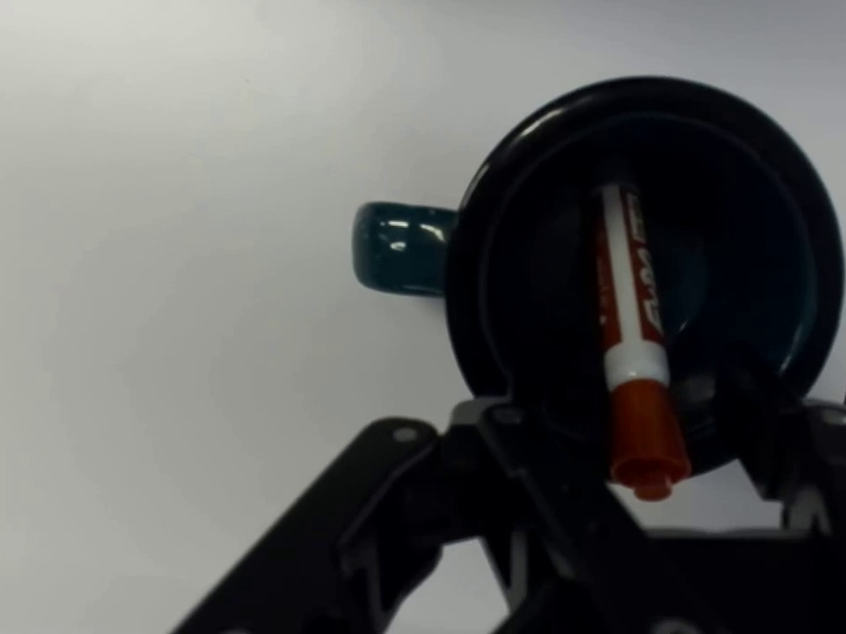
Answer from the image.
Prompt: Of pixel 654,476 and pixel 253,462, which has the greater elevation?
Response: pixel 654,476

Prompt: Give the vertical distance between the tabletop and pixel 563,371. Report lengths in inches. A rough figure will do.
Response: 3 inches

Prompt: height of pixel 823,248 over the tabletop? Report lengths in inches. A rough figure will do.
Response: 4 inches

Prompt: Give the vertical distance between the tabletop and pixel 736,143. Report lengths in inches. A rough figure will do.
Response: 4 inches

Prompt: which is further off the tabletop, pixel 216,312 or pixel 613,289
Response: pixel 613,289

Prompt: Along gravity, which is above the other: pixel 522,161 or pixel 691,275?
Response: pixel 522,161

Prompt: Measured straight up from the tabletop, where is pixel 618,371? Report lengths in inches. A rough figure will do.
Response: 3 inches

